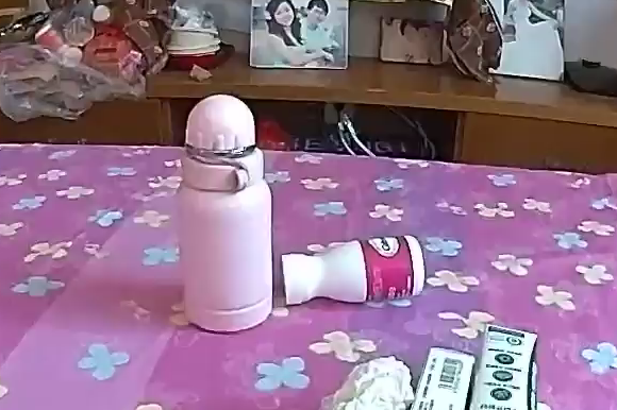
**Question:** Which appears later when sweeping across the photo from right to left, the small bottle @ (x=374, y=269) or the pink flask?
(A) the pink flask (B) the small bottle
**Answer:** (A)

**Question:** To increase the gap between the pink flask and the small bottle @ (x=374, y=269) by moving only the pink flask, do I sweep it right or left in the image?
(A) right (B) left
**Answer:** (B)

